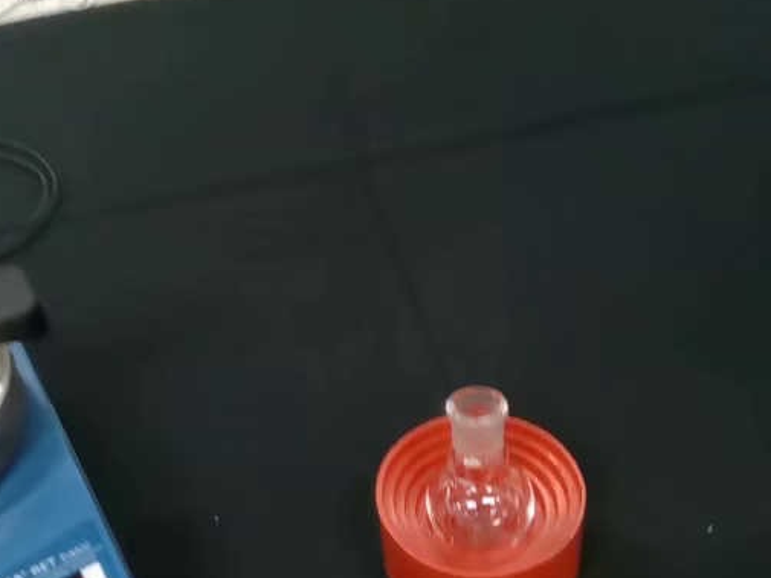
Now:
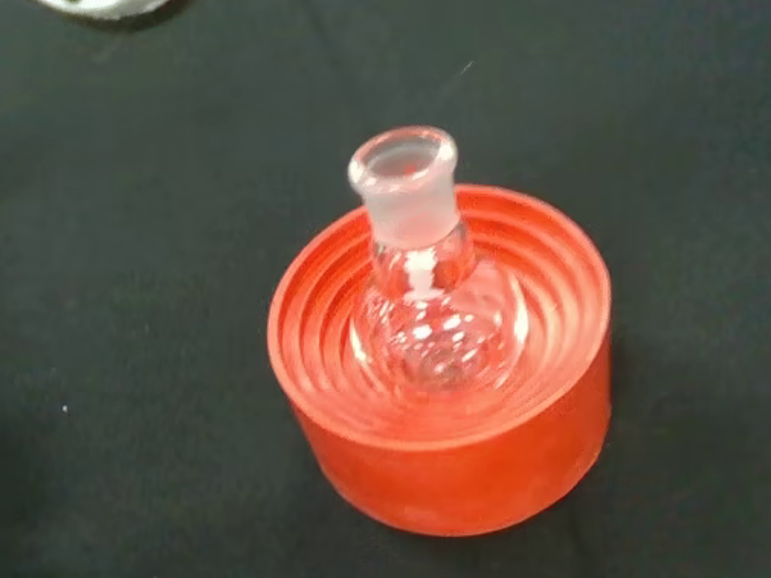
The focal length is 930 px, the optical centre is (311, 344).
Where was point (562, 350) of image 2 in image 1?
[554, 529]
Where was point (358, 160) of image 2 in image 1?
[451, 401]
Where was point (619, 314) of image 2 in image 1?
[592, 514]
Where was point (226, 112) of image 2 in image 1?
[340, 322]
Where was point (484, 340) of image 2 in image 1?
[507, 515]
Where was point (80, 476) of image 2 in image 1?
[228, 563]
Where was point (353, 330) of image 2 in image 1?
[427, 494]
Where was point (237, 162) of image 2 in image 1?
[346, 360]
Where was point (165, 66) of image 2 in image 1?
[298, 281]
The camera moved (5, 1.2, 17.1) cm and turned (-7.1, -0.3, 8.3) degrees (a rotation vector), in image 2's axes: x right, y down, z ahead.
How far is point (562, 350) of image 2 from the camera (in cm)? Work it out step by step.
Match in image 1: (554, 529)
Lens distortion: small
Without the rotation = (554, 529) rotated by (7.1, 0.3, -8.3) degrees = (571, 375)
Disparity in y = 375 - 350 = 25 px
Pixels from centre = 375 - 344 = 31 px
Depth = (focal length * move down - pixels from centre * move ahead) / disparity = (930 * 1.2 - 31 * 17.1) / 25 = (1116 - 530.1) / 25 = 585.9 / 25 = 23.4 cm
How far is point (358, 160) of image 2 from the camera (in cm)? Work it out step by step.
Match in image 1: (451, 401)
Lens distortion: small
Without the rotation = (451, 401) rotated by (7.1, 0.3, -8.3) degrees = (455, 265)
Disparity in y = 265 - 160 = 105 px
Pixels from centre = 265 - 344 = -79 px
Depth = (focal length * move down - pixels from centre * move ahead) / disparity = (930 * 1.2 - (-79) * 17.1) / 105 = (1116 - (-1350.9)) / 105 = 2466.9 / 105 = 23.5 cm
